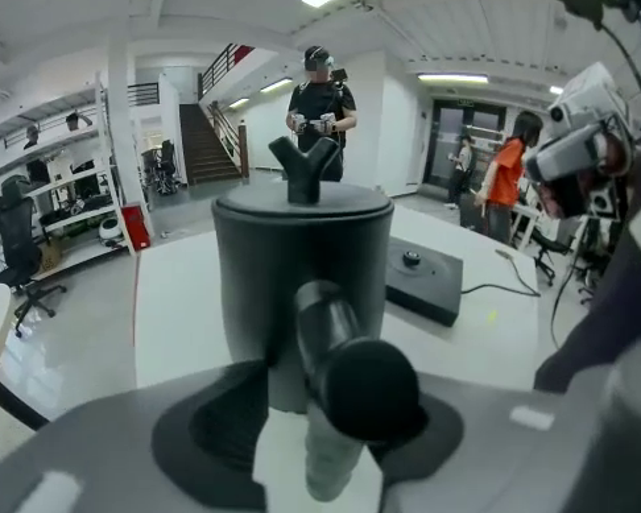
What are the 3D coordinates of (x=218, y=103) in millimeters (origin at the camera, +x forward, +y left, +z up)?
(4372, 2768, 4344)

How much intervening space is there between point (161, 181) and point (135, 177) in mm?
1287

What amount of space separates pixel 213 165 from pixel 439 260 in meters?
5.06

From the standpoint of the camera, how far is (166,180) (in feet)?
9.44

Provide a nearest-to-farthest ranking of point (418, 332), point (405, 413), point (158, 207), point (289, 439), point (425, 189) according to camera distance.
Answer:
1. point (405, 413)
2. point (289, 439)
3. point (418, 332)
4. point (158, 207)
5. point (425, 189)

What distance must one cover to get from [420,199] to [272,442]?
5.20 metres

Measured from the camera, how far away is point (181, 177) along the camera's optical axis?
3568 millimetres

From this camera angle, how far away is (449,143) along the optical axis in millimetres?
4217

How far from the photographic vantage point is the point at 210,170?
13.048 ft

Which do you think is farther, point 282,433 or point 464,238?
point 464,238

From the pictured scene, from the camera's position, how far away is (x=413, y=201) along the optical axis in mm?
4258

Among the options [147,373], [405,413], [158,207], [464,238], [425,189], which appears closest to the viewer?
[405,413]

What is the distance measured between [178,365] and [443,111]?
6.21 meters

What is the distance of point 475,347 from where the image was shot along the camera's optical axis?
0.20m

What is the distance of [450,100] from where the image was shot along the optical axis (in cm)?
371.4

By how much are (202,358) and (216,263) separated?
194 millimetres

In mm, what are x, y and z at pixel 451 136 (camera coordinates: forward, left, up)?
(4110, -3296, 2973)

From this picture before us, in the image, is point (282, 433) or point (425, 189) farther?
point (425, 189)

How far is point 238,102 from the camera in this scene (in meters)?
4.59

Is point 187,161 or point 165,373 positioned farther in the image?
point 187,161

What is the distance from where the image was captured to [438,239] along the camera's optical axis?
0.48 meters

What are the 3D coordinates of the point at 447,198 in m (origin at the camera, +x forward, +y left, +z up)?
(4.675, -3.311, 1.506)

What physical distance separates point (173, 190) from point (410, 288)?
417.2cm
